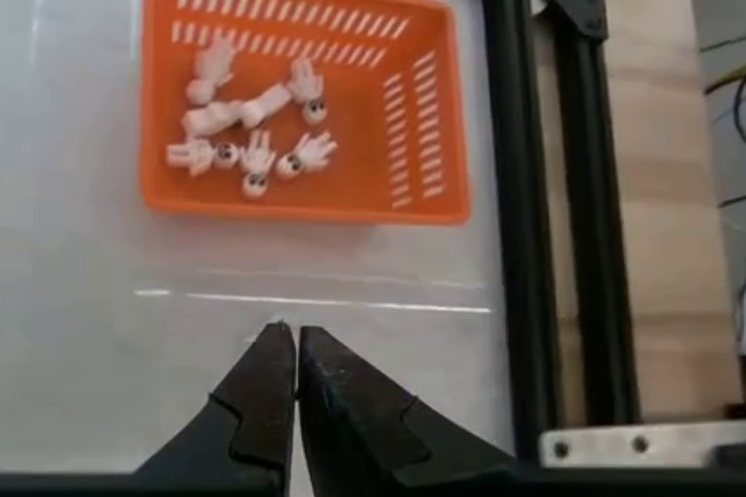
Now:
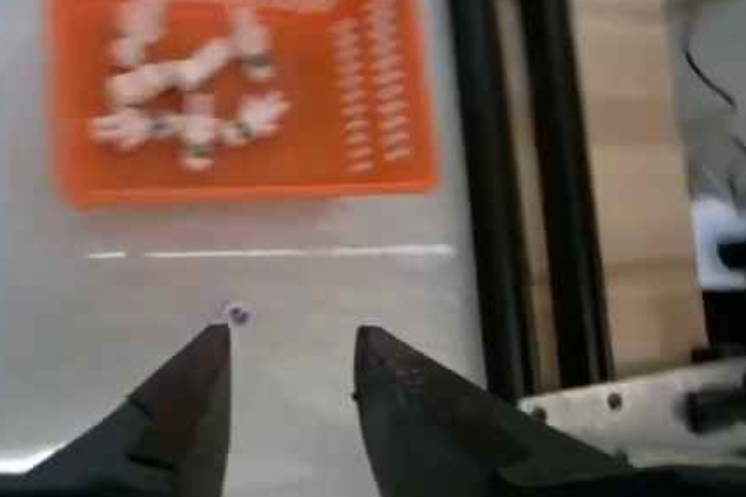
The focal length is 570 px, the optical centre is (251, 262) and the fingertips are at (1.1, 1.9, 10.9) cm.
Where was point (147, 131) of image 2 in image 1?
[213, 158]
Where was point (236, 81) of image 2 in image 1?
[292, 121]
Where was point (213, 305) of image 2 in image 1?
[259, 317]
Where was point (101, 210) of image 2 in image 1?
[171, 217]
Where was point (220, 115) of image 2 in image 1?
[277, 150]
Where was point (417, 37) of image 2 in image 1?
[455, 91]
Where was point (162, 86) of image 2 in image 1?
[230, 121]
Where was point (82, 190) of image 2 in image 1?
[158, 198]
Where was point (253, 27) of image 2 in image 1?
[309, 76]
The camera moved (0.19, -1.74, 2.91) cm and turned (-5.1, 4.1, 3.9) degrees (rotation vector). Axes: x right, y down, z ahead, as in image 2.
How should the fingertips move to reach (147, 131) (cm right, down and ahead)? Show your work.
Match in image 1: (213, 158)
Lens distortion: small
With the camera's turn undone = (213, 158) rotated by (5.1, -4.1, -3.9) degrees = (162, 108)
Shift in y = 108 - 131 = -23 px
Pixels from centre = 108 - 262 = -154 px
Depth = (focal length * move down - pixels from centre * move ahead) / shift = (570 * (-1.74) - (-154) * 2.91) / (-23) = (-991.8 - (-448.14)) / (-23) = -543.66 / (-23) = 23.6 cm
Right of the camera = (x - centre x) * depth / focal length = (147 - 251) * 23.6 / 570 = -4.3 cm
Down from the camera = (y - centre y) * depth / focal length = (131 - 262) * 23.6 / 570 = -5.4 cm
Offset = (right, down, depth) - fingertips = (-4.3, -5.4, 23.6) - (1.1, 1.9, 10.9) = (-5.4, -7.3, 12.7) cm
If I closed now, would that point be between the fingertips? no
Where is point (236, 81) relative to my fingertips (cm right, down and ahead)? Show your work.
Match in image 1: (292, 121)
Lens distortion: small
With the camera's turn undone = (292, 121) rotated by (5.1, -4.1, -3.9) degrees = (240, 65)
Shift in y = 65 - 81 = -16 px
Pixels from centre = 65 - 262 = -197 px
Depth = (focal length * move down - pixels from centre * move ahead) / shift = (570 * (-1.74) - (-197) * 2.91) / (-16) = (-991.8 - (-573.27)) / (-16) = -418.53 / (-16) = 26.2 cm
Right of the camera = (x - centre x) * depth / focal length = (236 - 251) * 26.2 / 570 = -0.7 cm
Down from the camera = (y - centre y) * depth / focal length = (81 - 262) * 26.2 / 570 = -8.3 cm
Offset = (right, down, depth) - fingertips = (-0.7, -8.3, 26.2) - (1.1, 1.9, 10.9) = (-1.8, -10.2, 15.3) cm
If I closed now, would that point be between the fingertips? no
